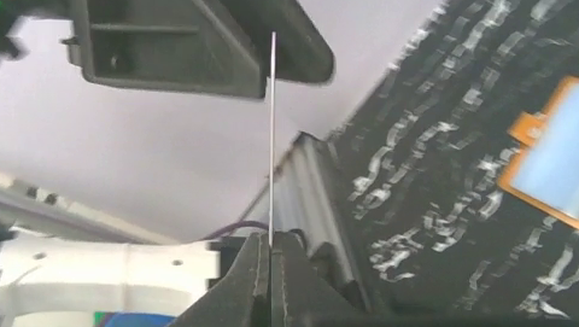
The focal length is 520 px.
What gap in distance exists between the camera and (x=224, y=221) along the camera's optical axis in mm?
871

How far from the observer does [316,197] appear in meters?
0.69

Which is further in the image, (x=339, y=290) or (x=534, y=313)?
(x=339, y=290)

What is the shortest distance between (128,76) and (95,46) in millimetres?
18

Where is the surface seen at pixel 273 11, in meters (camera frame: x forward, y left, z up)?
(0.222, 0.007, 0.064)

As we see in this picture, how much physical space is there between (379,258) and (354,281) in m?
0.04

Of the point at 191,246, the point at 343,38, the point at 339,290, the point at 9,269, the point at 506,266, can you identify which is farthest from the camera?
the point at 343,38

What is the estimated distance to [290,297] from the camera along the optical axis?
0.09 meters

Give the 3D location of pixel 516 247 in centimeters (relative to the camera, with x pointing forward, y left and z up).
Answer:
(40.3, -17.5, -6.5)

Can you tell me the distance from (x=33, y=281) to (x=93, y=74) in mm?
282

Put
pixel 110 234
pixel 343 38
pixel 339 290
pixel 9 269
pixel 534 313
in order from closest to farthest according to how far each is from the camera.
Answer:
1. pixel 534 313
2. pixel 9 269
3. pixel 339 290
4. pixel 343 38
5. pixel 110 234

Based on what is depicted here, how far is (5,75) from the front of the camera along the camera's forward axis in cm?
66.9

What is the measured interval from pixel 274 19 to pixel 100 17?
0.237ft

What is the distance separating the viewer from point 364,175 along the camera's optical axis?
24.23 inches

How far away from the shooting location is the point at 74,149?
745 mm

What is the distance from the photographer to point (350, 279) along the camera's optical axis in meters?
0.56

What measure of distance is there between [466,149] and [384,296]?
0.526ft

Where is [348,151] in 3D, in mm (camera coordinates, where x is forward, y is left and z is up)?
(675, -75, 15)

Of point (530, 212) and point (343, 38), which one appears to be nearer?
point (530, 212)

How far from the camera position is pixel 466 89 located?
20.81 inches

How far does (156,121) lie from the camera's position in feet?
2.43

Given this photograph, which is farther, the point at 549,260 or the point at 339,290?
the point at 339,290

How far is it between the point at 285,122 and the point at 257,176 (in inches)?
4.11
